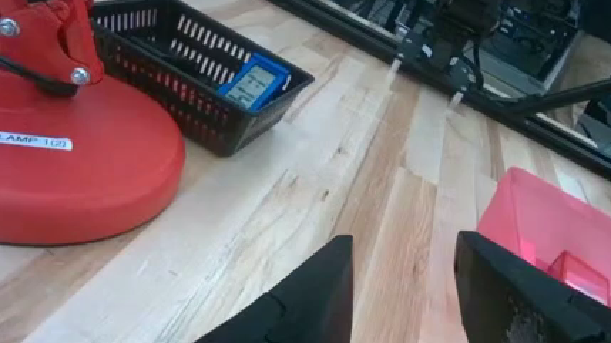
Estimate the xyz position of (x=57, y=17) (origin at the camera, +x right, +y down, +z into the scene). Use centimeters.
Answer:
(-12.0, -7.6, 24.4)

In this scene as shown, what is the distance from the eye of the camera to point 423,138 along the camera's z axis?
0.53m

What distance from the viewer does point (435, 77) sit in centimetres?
69.0

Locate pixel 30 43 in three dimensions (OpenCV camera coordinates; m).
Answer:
(-0.136, -0.064, 0.250)

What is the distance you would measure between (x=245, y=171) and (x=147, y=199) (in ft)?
0.32

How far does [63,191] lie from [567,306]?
24.0cm

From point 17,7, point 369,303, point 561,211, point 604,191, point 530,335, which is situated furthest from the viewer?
point 604,191

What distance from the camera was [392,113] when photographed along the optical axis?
0.56 meters

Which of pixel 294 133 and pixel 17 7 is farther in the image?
pixel 294 133

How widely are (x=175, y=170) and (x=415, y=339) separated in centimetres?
18.2

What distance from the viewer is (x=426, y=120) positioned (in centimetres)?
58.4

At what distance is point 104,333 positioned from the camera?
221mm

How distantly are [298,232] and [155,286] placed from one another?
4.11 inches

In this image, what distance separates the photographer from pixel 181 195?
0.31 metres

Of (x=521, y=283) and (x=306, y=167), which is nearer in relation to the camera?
(x=521, y=283)

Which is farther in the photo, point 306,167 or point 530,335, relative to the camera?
point 306,167

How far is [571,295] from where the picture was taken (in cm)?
6.7

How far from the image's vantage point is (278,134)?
16.47 inches

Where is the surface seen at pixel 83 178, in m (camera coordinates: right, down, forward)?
(-0.114, 0.004, 0.257)

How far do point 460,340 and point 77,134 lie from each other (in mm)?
266

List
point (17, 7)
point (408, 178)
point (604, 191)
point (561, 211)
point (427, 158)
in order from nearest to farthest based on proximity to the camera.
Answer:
point (17, 7), point (561, 211), point (408, 178), point (427, 158), point (604, 191)

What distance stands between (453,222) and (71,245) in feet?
0.98

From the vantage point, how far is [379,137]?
0.49 m
